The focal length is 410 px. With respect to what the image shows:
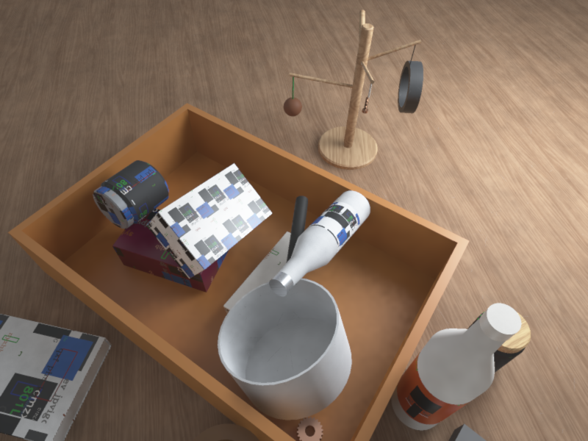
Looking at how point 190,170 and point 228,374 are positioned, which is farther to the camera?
point 190,170

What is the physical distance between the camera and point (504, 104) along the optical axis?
1051mm

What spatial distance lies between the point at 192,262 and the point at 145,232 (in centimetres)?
14.8

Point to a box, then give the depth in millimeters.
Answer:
[209, 220], 626 millimeters

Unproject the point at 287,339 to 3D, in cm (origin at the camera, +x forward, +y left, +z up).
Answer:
(63.4, 1.0, -18.6)

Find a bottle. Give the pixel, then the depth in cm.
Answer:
[322, 239], 59.7 cm

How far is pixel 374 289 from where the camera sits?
713mm

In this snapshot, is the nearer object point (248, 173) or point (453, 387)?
point (453, 387)

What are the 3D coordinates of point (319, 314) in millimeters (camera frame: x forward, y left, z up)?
(635, -40, -147)

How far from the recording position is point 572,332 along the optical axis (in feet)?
2.22

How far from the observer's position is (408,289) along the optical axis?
2.347ft

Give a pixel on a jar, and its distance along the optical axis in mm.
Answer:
(131, 194), 652 mm

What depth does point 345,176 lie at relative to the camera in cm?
88.3

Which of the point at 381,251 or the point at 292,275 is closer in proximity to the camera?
the point at 292,275

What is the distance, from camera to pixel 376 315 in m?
0.68

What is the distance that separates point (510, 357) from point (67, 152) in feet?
3.10

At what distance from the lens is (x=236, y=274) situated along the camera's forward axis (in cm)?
72.6

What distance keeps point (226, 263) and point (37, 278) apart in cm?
33.2

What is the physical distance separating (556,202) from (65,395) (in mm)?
958

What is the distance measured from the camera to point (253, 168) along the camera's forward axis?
828 mm
